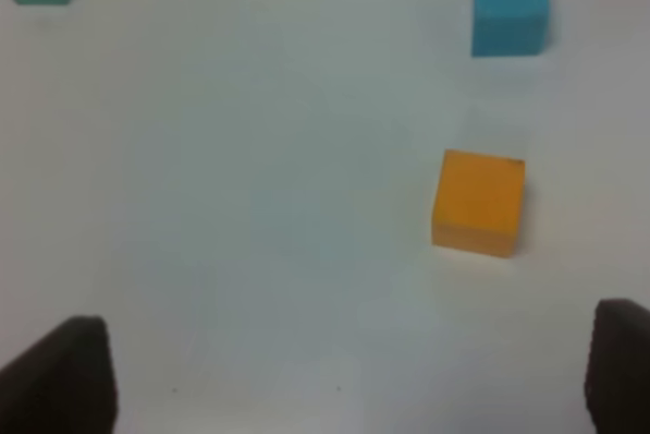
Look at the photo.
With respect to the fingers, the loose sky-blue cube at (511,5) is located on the right.
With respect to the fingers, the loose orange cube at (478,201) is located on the right.
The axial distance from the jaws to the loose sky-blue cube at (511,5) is 27.5 centimeters.
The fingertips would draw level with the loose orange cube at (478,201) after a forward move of 19.4 centimeters.
